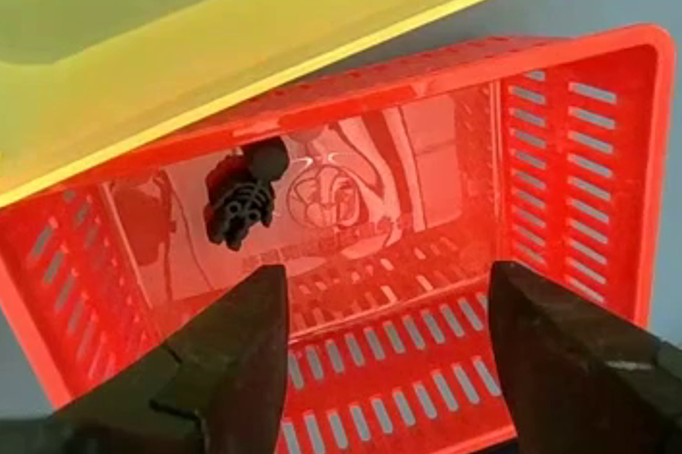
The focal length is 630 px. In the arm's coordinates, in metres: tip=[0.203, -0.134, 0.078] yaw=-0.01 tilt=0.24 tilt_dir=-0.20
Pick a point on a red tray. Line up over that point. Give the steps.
Red tray: at (563, 240)
Where the gripper would land: (295, 149)
Gap right in the picture ≈ 0.078 m
Gap up in the picture ≈ -0.027 m
Picture right, in the arm's axes = (cos(yaw), sin(yaw)) = (cos(-0.01), sin(-0.01)) = (1.000, -0.010)
Picture up, in the arm's axes = (-sin(yaw), cos(yaw)) = (0.010, 1.000)
Move = gap right × picture right + gap up × picture up = 0.078 × (1.000, -0.010) + (-0.027) × (0.010, 1.000) = (0.078, -0.028) m
New position = tip + move = (0.203, -0.134) + (0.078, -0.028) = (0.281, -0.162) m
Distance to move = √(0.078² + (-0.028)²) = 0.083 m
Lined up already (within 0.02 m)? 0.083 ≥ 0.02, so no
